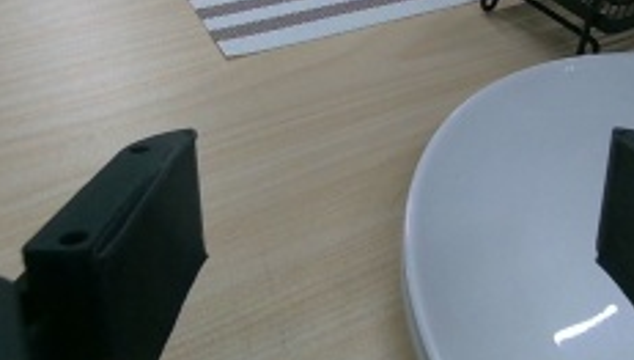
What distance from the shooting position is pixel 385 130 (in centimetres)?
22.4

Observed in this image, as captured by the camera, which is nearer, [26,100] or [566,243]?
[566,243]

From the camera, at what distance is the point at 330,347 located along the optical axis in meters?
0.16

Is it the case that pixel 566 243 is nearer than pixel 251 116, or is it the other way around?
pixel 566 243

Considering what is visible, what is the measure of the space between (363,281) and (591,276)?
66 millimetres

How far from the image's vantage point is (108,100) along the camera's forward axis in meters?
0.24

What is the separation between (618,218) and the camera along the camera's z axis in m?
0.09

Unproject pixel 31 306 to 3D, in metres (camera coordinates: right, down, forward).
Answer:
(-0.032, 0.014, 0.070)

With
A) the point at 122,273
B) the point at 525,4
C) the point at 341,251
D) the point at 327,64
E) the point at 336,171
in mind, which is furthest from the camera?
the point at 525,4

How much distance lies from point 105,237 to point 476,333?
10.7 centimetres

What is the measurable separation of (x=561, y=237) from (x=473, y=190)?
0.03 metres

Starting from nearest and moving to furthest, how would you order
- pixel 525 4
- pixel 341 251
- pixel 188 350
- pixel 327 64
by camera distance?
pixel 188 350 → pixel 341 251 → pixel 327 64 → pixel 525 4

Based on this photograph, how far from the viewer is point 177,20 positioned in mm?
281

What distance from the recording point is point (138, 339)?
79 mm

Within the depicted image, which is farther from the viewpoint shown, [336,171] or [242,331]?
[336,171]

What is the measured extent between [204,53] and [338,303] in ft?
0.45

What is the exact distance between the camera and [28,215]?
0.19 meters

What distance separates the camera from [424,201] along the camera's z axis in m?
0.17

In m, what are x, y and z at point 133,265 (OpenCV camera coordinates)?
(-0.023, 0.010, 0.077)

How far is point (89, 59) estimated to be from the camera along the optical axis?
25.6cm

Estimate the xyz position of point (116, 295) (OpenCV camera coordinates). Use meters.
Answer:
(-0.023, 0.013, 0.072)
